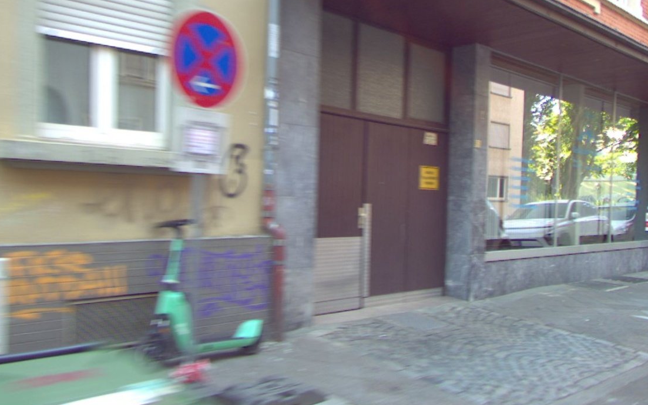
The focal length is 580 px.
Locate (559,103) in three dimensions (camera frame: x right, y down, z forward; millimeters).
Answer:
(4107, -1687, 10822)

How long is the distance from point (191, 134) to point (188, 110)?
0.28m

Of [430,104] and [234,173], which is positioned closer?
[234,173]

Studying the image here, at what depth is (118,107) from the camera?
202 inches

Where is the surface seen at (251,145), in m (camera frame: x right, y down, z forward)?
(-0.70, -0.52, 5.52)

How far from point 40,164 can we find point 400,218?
15.5 ft

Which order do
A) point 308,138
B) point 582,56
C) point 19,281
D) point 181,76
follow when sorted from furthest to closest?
point 582,56
point 308,138
point 19,281
point 181,76

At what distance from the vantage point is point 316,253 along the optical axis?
21.7ft

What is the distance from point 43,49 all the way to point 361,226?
3993 mm

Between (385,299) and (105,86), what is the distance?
14.2ft

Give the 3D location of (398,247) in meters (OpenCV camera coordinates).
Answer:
(0.93, 0.56, 7.61)

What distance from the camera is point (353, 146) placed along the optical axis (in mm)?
6965

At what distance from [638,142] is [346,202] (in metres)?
9.21

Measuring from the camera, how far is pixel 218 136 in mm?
5239

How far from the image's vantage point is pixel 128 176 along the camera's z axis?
4585mm

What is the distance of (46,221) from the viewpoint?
415cm

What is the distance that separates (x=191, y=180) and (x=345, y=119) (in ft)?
7.93

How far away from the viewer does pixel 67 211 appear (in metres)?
4.28

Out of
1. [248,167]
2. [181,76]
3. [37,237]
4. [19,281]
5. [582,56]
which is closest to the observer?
[181,76]

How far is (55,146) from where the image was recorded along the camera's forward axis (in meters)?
4.04

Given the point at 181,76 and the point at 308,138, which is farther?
the point at 308,138

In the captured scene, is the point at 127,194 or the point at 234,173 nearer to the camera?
the point at 127,194

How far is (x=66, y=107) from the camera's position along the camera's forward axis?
4779 millimetres
